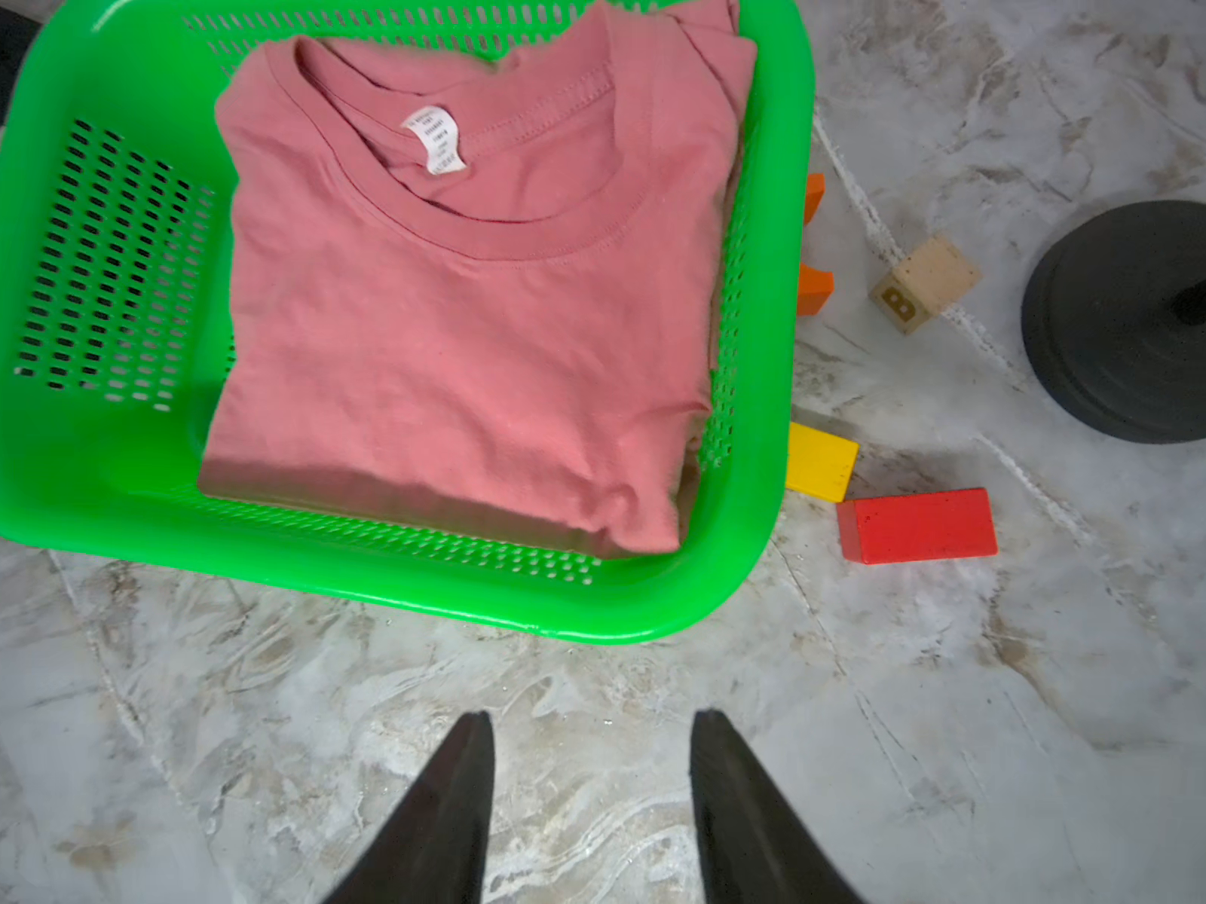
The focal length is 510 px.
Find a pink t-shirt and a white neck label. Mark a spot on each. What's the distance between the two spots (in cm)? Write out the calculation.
Pink t-shirt: pixel (471, 374), depth ≈ 24.7 cm
White neck label: pixel (431, 123), depth ≈ 24.6 cm
Gap across the image ≈ 11.5 cm
Depth gap = 24.7 − 24.6 = 0.1 cm
Straight-line distance = √(gap across the image² + depth gap²) = √(11.5² + 0.1²) = 11.5 cm
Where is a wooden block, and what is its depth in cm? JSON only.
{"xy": [938, 525], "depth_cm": 23.0}
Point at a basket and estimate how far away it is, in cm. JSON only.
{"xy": [89, 362], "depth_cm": 27.0}
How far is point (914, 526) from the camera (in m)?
0.23
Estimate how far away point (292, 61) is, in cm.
25.3
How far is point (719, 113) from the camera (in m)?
0.20
